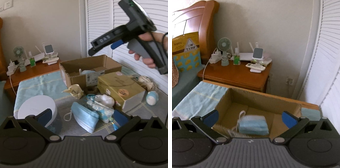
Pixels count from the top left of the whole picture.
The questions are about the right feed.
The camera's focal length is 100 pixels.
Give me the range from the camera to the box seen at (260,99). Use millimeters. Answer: 304 mm
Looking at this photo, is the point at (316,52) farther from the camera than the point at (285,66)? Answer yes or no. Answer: No
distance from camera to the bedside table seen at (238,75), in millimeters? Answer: 617 mm
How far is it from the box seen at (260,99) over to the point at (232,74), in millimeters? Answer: 386 mm
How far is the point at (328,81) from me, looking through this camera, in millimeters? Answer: 338 mm
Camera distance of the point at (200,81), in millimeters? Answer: 692 mm
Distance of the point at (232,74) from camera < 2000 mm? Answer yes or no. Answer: Yes
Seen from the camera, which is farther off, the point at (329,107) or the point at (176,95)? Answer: The point at (176,95)
